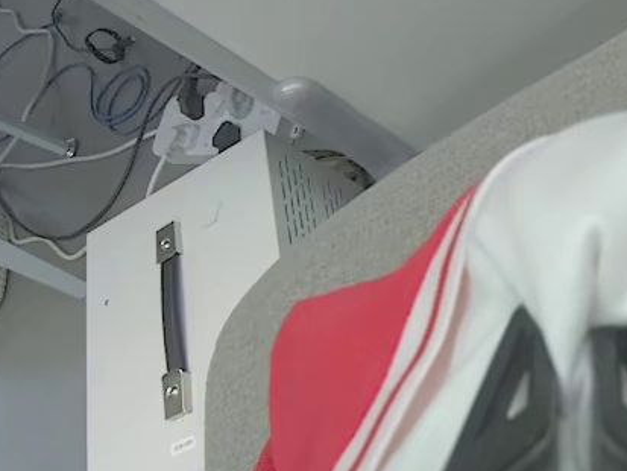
The point at (154,61) appears at a camera distance of 51 in.
The estimated depth of the point at (56,66) from the camera is 58 in.
The camera sees the point at (108,271) at a depth of 34 in.
distance from the point at (32,114) to the point at (78,388) is roughly 21 in
From where the picture was taken, the point at (78,388) is about 45 in away.
